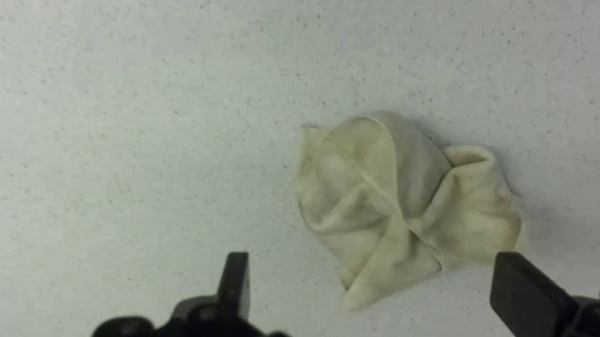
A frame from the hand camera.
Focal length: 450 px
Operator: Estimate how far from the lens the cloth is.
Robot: That's 33.1 centimetres.
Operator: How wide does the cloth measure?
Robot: 15.4 centimetres
